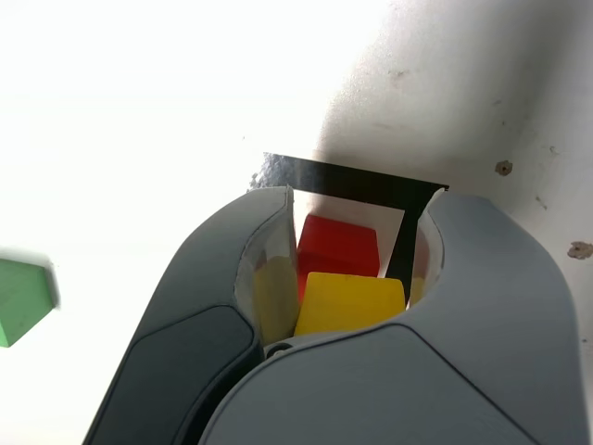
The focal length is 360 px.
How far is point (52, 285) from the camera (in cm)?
26.4
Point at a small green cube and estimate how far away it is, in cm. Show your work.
Location: (25, 292)
Edges: (26, 263), (26, 332)
Apparent size = 332 − 263 = 69 px
True size ≈ 4.8 cm
Depth = focal length × true size / apparent size = 360 × 4.8 / 69 = 25.0 cm
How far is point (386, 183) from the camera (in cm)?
19.1
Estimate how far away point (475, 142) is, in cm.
17.5
